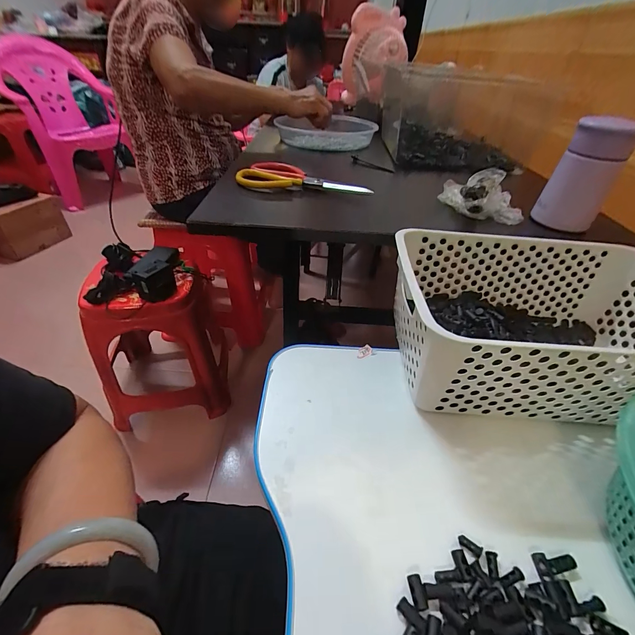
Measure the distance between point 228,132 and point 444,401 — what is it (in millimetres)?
968

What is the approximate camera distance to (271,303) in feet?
4.377

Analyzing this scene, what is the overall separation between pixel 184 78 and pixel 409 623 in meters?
0.883

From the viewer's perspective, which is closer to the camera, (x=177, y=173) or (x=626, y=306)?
(x=626, y=306)

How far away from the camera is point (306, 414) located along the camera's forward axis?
31.7 cm

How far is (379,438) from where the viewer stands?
30.0cm

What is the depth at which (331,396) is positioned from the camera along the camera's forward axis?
1.097ft

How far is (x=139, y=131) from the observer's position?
0.869 meters

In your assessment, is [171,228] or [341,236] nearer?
[341,236]

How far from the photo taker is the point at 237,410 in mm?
1126

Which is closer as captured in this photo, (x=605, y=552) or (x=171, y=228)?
(x=605, y=552)

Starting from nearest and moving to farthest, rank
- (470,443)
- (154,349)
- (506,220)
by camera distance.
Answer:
(470,443), (506,220), (154,349)

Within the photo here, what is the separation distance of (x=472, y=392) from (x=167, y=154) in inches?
37.16

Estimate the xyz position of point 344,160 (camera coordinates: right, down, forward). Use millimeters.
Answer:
(58, -339, 694)

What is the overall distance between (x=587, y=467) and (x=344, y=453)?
0.728 feet

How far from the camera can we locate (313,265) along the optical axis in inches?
70.55

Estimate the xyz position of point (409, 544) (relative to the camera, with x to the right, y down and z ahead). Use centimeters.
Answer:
(6.7, 16.6, 23.6)

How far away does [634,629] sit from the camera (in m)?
0.205

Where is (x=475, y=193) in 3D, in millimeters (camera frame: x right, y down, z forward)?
(220, -172, 447)

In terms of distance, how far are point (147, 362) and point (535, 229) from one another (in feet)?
3.964

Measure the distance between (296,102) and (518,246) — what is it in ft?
2.034

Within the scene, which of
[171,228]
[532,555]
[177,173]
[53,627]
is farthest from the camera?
[171,228]

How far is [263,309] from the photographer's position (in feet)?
4.671
